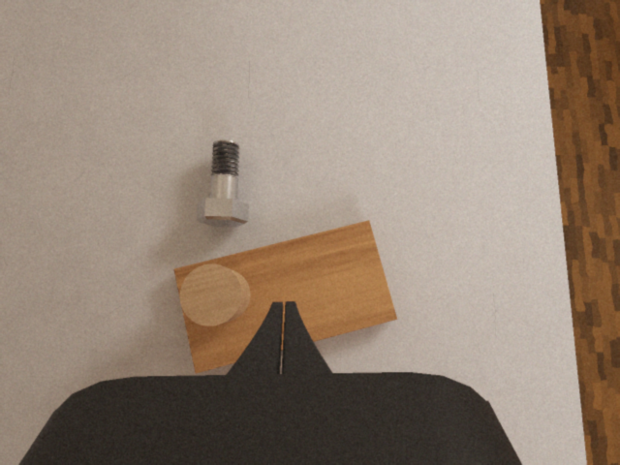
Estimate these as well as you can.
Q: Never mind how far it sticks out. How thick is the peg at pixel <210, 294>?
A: 3.5 centimetres
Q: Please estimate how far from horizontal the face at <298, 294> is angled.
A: 0 deg
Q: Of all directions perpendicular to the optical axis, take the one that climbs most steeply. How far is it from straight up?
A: 81 deg
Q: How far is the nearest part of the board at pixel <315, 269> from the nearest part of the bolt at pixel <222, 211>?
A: 1.9 centimetres
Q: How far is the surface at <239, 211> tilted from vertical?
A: 30 deg
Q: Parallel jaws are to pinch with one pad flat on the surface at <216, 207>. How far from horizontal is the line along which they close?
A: 90 deg
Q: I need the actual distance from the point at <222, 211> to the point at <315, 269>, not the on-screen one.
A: 7.5 centimetres
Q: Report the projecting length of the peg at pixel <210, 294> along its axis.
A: 4.4 centimetres
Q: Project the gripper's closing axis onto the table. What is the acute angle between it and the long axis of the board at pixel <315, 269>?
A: 14 deg
